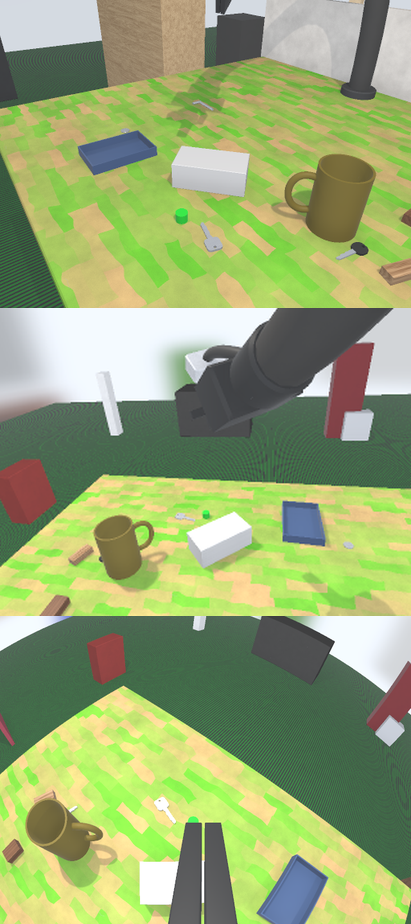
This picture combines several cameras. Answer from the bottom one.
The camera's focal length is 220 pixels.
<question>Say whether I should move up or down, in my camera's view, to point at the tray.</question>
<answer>down</answer>
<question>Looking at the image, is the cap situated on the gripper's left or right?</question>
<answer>left</answer>
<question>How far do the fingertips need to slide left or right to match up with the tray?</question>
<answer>right 15.6 centimetres</answer>
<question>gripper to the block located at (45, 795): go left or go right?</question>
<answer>left</answer>
